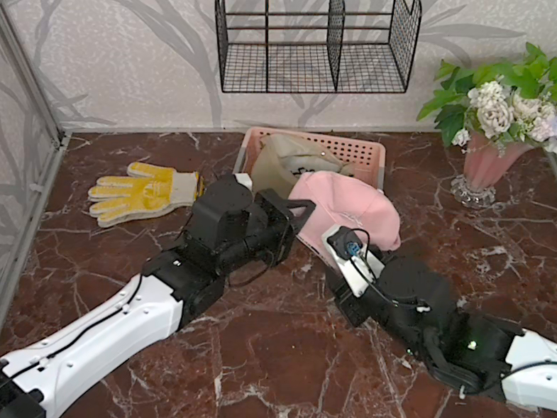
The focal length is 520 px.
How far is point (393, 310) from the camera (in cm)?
57.9
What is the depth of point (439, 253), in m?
1.028
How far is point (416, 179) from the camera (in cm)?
112.6
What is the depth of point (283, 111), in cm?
123.1
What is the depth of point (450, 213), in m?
1.086
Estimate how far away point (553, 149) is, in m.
0.866
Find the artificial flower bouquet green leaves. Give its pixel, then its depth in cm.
(496, 103), 85.5 cm
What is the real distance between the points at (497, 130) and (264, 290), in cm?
49.7
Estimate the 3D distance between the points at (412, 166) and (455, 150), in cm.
27.0
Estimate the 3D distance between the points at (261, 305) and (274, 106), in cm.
48.0
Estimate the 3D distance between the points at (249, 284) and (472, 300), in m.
0.476
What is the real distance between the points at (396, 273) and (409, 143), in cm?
69.8
